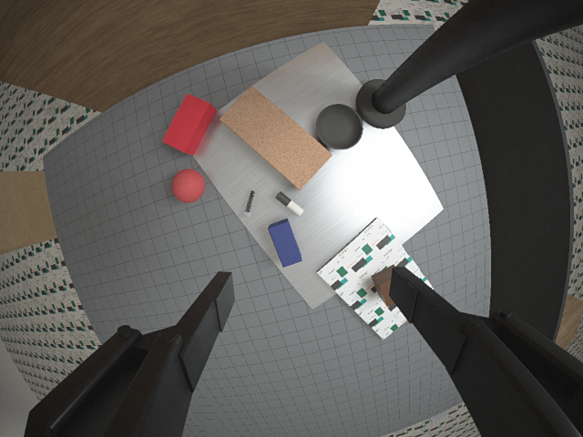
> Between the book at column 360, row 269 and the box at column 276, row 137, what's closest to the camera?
The box is nearer the lens.
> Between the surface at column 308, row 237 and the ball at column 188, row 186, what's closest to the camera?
The ball at column 188, row 186 is nearer the lens.
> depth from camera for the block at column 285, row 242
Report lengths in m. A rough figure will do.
It's roughly 0.39 m from the lens.
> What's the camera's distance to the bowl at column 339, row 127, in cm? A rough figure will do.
39 cm.
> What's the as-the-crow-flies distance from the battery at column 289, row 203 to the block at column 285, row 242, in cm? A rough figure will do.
That's roughly 6 cm.
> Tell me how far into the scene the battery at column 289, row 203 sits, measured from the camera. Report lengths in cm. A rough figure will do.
Roughly 40 cm.
